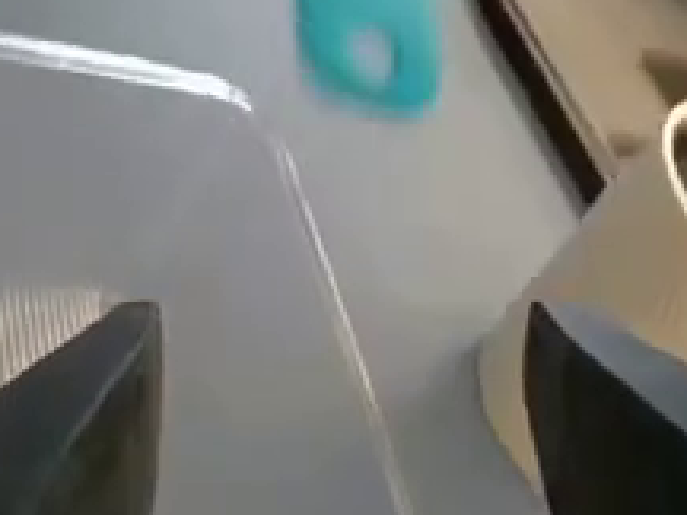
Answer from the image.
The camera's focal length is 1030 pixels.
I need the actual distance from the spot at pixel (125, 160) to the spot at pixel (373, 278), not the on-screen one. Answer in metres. 0.124
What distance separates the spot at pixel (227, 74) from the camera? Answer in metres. 0.506
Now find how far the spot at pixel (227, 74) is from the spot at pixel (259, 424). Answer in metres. 0.191
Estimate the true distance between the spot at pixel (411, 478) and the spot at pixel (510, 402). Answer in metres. 0.049
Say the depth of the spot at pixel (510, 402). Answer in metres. 0.423
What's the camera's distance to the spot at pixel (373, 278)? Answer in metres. 0.478
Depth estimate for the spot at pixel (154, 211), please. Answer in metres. 0.426
